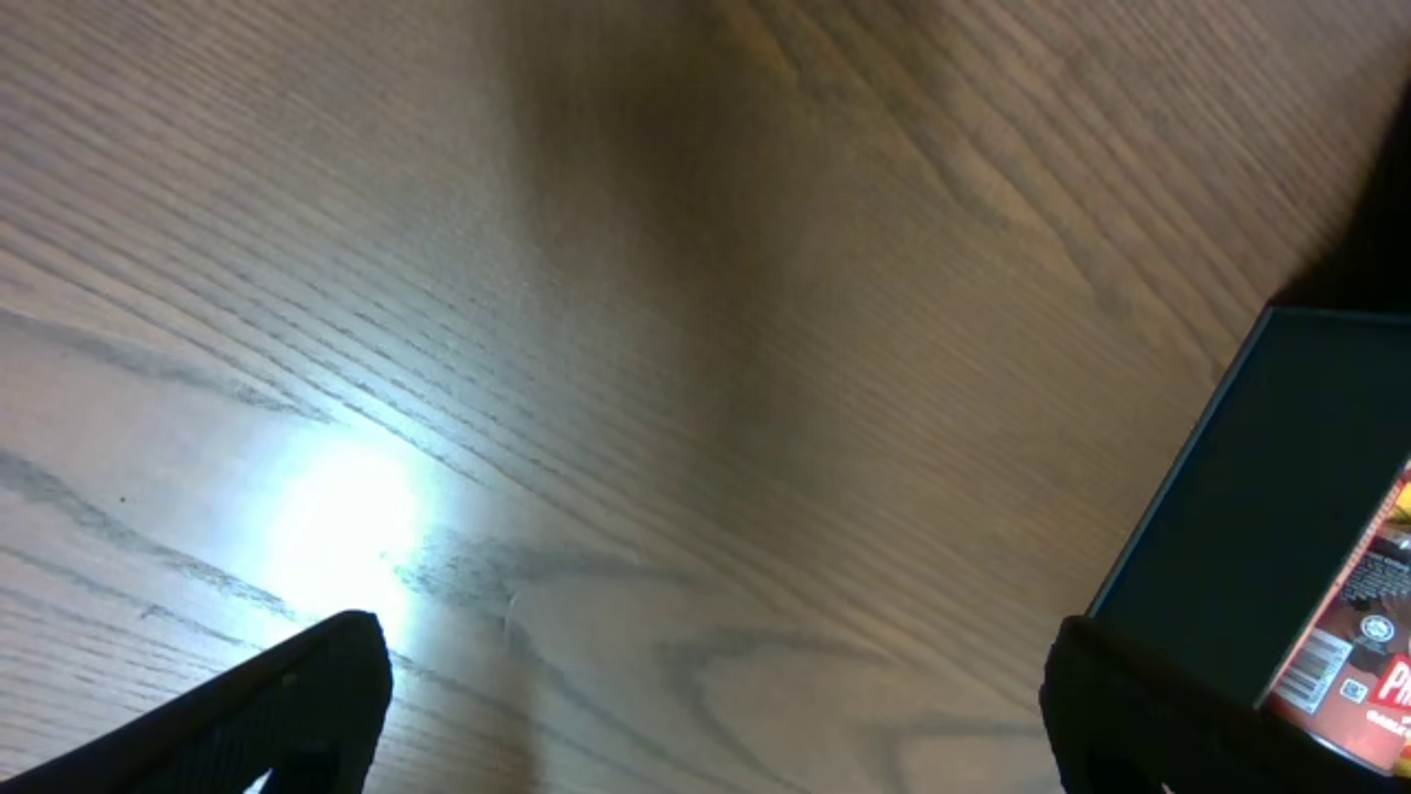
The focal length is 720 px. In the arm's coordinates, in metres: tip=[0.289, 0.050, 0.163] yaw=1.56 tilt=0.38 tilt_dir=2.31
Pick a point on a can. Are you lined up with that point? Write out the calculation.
Can: at (1339, 693)
Spot straight below the gripper: (573, 400)
Error right in the picture ≈ 0.328 m
Error up in the picture ≈ -0.137 m
Picture right, in the arm's axes = (cos(yaw), sin(yaw)) = (cos(1.56), sin(1.56)) = (0.011, 1.000)
Picture up, in the arm's axes = (-sin(yaw), cos(yaw)) = (-1.000, 0.011)
Move = error right × picture right + error up × picture up = 0.328 × (0.011, 1.000) + (-0.137) × (-1.000, 0.011) = (0.141, 0.326) m
Target = tip + move = (0.289, 0.050) + (0.141, 0.326) = (0.430, 0.376) m
Distance to move = √(0.141² + 0.326²) = 0.355 m
Lined up (within 0.02 m)? 0.355 ≥ 0.02, so no
